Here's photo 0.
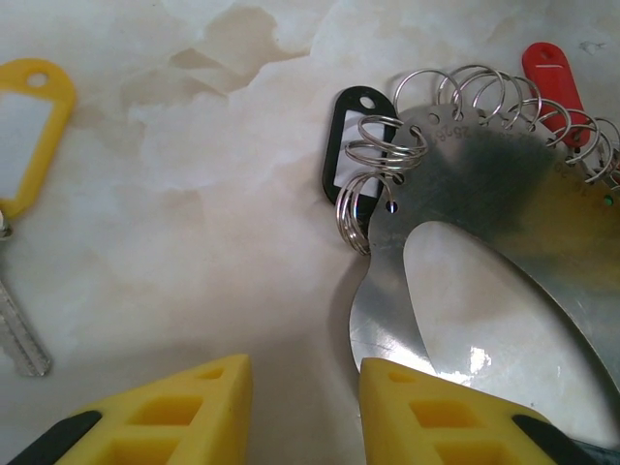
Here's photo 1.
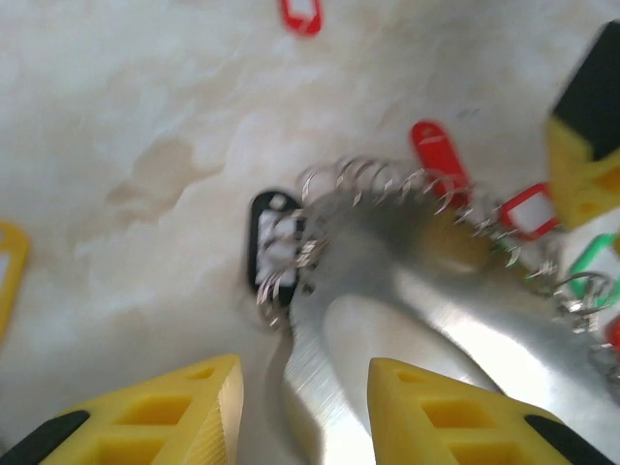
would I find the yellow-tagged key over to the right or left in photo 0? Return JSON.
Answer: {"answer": "left"}
